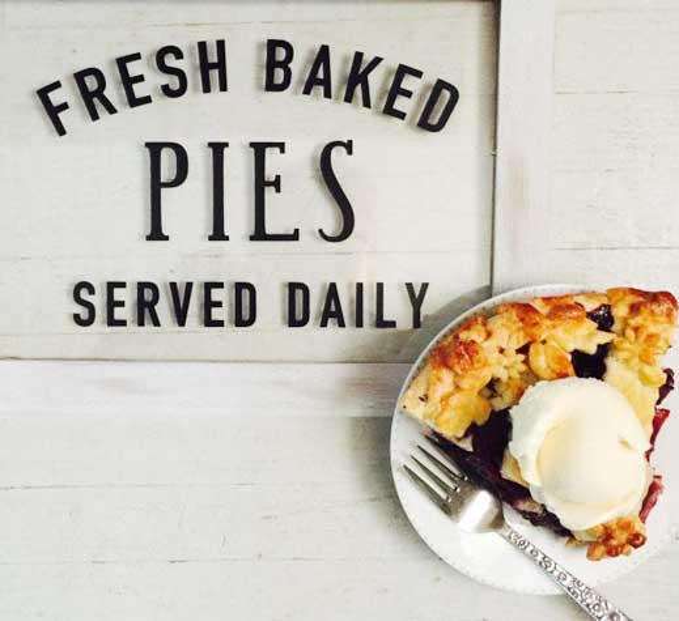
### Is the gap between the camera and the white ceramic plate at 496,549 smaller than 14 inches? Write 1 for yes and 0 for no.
0

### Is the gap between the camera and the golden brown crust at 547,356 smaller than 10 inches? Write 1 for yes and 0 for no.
0

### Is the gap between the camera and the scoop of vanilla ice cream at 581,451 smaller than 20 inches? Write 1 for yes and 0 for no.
0

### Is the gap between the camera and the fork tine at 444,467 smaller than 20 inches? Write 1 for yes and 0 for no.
0

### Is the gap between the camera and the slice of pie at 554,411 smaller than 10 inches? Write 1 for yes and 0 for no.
0

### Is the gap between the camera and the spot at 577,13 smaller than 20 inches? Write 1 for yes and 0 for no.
0

